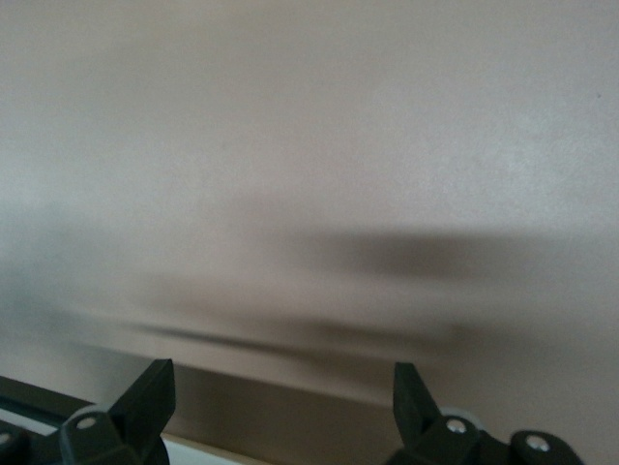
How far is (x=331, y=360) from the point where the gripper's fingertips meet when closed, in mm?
115

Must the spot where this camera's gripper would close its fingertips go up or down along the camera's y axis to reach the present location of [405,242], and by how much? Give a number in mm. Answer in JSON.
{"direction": "up", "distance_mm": 54}

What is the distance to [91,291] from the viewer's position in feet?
1.209

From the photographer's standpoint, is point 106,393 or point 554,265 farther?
point 106,393

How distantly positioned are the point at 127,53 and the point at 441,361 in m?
0.359

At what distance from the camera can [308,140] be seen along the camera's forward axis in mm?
268

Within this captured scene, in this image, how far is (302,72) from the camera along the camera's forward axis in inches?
10.47

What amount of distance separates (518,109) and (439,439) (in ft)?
0.630

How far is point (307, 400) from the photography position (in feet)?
0.924

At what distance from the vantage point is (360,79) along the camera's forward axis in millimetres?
250

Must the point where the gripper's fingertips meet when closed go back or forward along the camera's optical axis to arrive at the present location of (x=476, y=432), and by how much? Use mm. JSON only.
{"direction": "back", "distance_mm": 62}

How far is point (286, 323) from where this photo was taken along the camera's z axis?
284 millimetres

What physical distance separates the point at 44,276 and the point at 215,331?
0.225 meters

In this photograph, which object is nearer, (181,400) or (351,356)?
(351,356)

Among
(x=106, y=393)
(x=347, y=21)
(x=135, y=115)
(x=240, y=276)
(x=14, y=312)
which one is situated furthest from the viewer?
(x=14, y=312)

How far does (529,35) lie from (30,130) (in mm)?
456

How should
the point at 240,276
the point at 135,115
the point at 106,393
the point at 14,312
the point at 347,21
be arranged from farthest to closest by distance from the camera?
the point at 14,312, the point at 106,393, the point at 135,115, the point at 240,276, the point at 347,21

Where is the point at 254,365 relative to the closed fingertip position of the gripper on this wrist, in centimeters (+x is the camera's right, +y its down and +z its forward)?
(-3.5, 4.5, 13.4)

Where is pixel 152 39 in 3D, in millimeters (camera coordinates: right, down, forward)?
(-137, -167, 318)

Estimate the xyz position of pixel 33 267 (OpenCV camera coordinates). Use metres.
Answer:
(-0.303, 0.037, 0.403)

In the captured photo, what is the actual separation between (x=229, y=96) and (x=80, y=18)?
0.190 meters

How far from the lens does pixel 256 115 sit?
11.14 inches

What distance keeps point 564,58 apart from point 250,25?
21.0 centimetres

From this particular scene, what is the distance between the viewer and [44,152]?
15.08 inches

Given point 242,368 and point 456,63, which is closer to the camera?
point 456,63

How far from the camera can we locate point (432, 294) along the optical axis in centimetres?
24.1

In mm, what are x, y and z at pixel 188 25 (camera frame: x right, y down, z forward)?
(-101, -170, 302)
